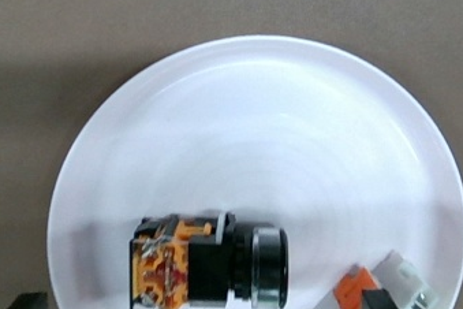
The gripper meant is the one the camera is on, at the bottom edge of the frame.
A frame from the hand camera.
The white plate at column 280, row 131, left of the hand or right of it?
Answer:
right
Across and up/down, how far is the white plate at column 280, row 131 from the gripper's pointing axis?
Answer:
1.2 in right / 1.6 in up
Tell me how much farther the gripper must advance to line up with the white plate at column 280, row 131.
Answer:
roughly 3.2 in
